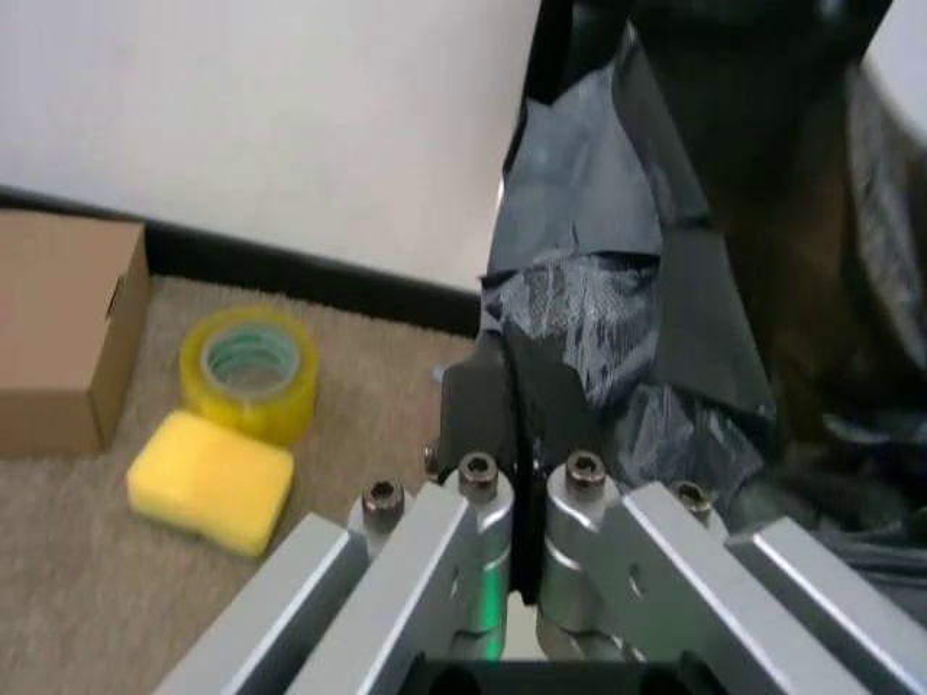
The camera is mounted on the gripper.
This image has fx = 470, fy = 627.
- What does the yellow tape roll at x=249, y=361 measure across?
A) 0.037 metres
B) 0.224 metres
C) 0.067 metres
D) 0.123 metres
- D
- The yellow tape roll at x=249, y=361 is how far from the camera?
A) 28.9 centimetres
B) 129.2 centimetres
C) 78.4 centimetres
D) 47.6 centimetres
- D
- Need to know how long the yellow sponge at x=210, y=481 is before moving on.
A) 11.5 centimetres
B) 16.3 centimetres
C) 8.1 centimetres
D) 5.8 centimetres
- A
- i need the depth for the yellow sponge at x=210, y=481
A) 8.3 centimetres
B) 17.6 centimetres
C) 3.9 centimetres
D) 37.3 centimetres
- D
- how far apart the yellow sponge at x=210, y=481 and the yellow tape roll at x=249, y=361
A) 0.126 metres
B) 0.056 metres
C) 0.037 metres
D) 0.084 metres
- A
